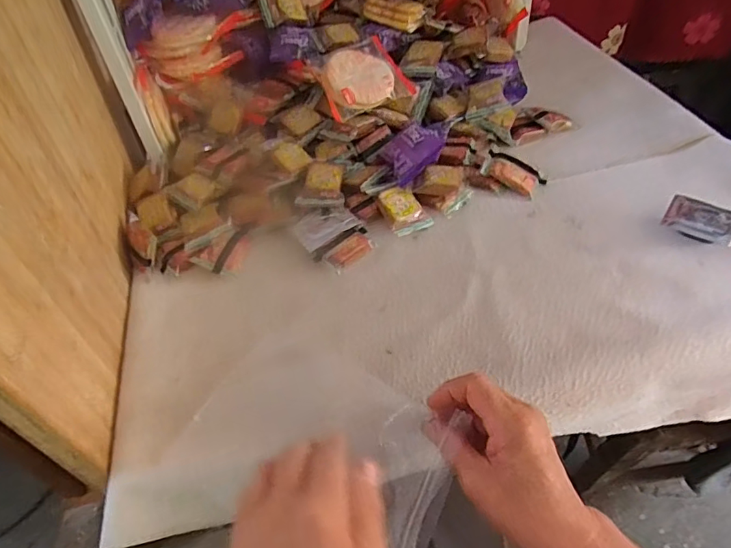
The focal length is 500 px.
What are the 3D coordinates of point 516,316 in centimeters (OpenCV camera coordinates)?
(13.5, 3.8, 45.0)

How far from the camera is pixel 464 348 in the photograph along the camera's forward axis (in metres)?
0.43

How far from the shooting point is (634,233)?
1.654 feet

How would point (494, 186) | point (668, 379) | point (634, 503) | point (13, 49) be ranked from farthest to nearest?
point (634, 503), point (494, 186), point (668, 379), point (13, 49)

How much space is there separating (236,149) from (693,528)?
35.48 inches

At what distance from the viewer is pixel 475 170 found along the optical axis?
557 millimetres

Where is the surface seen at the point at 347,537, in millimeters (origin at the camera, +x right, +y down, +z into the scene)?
(-10, 144, 271)

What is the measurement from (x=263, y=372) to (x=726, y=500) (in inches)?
32.86

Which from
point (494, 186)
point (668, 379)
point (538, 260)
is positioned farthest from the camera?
point (494, 186)

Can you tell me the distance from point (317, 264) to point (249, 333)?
0.10m

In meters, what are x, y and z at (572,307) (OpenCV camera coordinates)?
(0.186, 0.030, 0.453)

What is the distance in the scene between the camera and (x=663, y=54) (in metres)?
0.94

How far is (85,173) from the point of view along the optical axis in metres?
0.45

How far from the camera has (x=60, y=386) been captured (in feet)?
1.10

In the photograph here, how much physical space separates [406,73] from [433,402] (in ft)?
1.31

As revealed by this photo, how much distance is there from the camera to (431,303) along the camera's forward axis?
466 mm

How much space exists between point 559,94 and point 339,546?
0.61 metres

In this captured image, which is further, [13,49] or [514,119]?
[514,119]

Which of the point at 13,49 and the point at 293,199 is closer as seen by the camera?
the point at 13,49

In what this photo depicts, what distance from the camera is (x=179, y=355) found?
44.0cm

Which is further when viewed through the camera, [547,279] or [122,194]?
[122,194]

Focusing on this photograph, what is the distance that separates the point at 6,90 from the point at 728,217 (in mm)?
615

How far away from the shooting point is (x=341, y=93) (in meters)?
0.56
